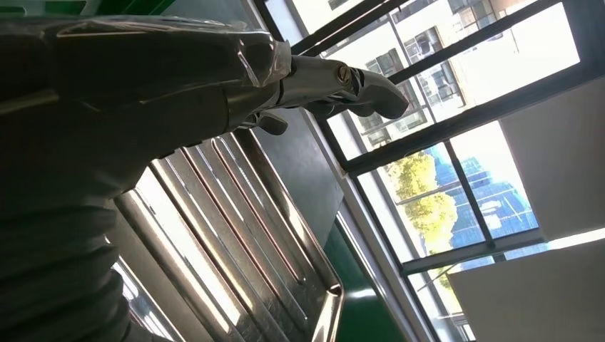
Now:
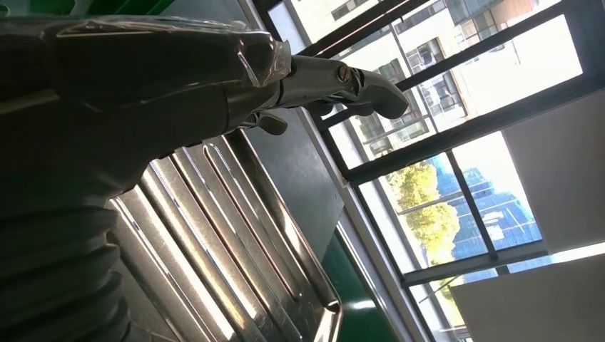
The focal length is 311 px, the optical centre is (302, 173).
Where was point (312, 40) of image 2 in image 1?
[309, 31]
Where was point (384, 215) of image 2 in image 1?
[383, 205]
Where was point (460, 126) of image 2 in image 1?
[458, 116]
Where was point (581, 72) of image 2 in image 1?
[578, 60]
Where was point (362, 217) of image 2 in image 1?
[361, 208]
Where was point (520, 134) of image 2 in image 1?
[518, 123]
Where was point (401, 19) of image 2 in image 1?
[398, 8]
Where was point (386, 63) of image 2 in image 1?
[384, 53]
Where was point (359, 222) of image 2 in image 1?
[358, 213]
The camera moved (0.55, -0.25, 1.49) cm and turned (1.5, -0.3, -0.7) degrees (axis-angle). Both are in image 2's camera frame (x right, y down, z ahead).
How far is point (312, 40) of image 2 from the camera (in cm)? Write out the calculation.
In image 1: (309, 31)
Lens distortion: small
Without the rotation = (309, 31) rotated by (-1.5, 0.3, 0.7) degrees = (312, 41)
Disparity in y = 41 - 40 = 1 px, too small to triangulate
Estimated depth ≈ 266.1 cm
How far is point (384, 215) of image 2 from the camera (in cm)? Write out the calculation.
In image 1: (383, 205)
Lens distortion: small
Without the rotation = (383, 205) rotated by (-1.5, 0.3, 0.7) degrees = (385, 214)
Disparity in x = 385 - 384 = 1 px, too small to triangulate
Estimated depth ≈ 290.9 cm
